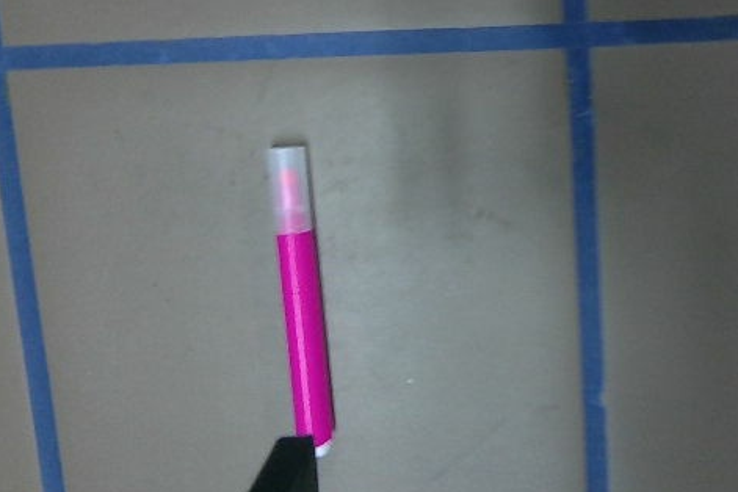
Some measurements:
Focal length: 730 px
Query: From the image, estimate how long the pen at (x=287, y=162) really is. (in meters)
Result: 0.132 meters
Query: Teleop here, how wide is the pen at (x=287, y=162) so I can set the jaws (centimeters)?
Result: 1.6 centimeters
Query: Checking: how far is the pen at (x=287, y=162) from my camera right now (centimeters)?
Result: 30.0 centimeters
